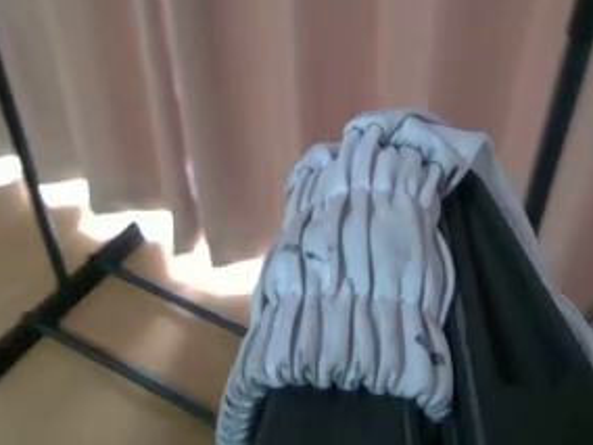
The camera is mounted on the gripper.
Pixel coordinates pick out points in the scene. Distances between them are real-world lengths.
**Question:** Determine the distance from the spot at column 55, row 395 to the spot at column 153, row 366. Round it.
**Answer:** 16 cm.

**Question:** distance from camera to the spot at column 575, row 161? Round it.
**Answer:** 78 cm.

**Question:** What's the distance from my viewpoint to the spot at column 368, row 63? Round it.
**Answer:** 86 cm.

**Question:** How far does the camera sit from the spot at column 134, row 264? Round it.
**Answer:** 133 cm.

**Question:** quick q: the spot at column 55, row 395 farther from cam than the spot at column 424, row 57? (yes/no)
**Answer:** Yes.

